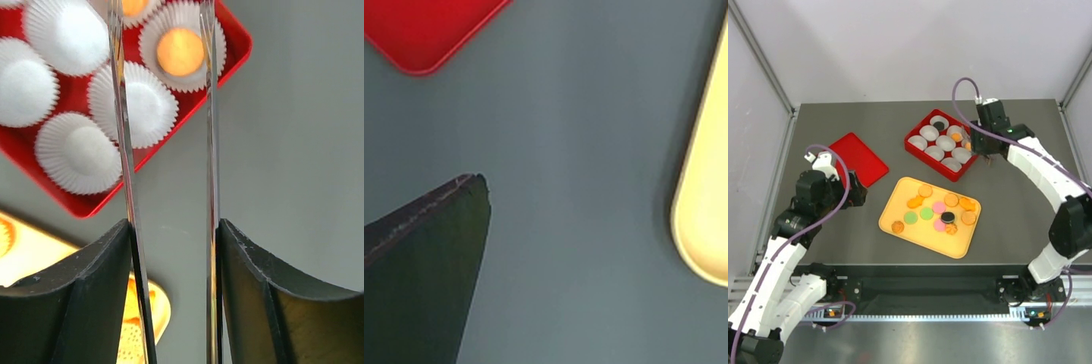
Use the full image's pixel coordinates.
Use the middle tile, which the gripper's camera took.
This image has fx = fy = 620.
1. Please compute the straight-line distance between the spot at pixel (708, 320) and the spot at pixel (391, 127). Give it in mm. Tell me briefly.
190 mm or so.
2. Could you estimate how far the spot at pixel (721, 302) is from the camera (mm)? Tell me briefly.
Estimated at 334 mm.
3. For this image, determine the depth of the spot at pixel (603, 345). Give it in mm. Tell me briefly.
The camera is 327 mm from the spot at pixel (603, 345).
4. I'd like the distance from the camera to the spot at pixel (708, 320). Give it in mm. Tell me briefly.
Maybe 333 mm.
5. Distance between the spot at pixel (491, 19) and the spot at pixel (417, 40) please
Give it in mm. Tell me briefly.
I'd say 37 mm.
